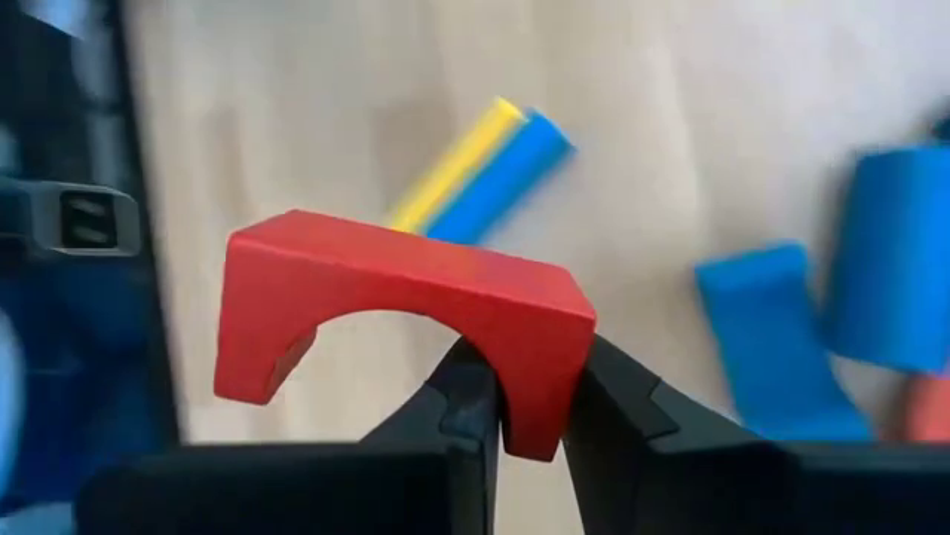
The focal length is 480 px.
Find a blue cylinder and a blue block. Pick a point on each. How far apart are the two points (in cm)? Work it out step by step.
Blue cylinder: at (888, 290), depth ≈ 13.1 cm
Blue block: at (793, 403), depth ≈ 14.2 cm
Difference in the image plane ≈ 3.9 cm
Depth difference = 14.2 - 13.1 = 1.1 cm
Distance = √(difference in the image plane² + depth difference²) = √(3.9² + 1.1²) = 4.1 cm
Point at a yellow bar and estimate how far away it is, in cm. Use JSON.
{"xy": [477, 147], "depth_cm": 18.9}
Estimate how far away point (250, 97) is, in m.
0.281
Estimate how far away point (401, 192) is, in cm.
23.4
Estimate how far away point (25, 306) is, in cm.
71.0
